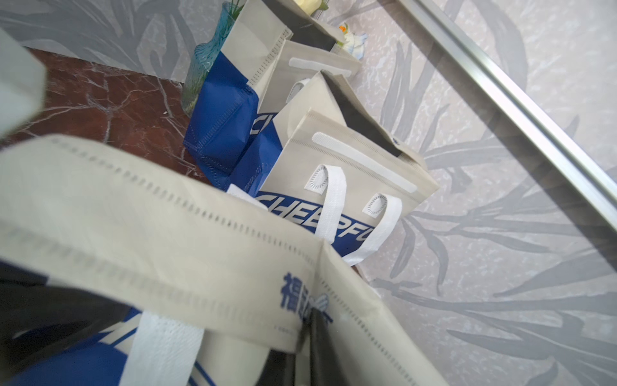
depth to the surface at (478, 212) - 39.4 cm.
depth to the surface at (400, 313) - 50.4 cm.
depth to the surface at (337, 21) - 51.7 cm.
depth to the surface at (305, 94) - 22.2 cm.
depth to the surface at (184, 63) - 50.3 cm.
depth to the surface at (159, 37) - 44.2 cm.
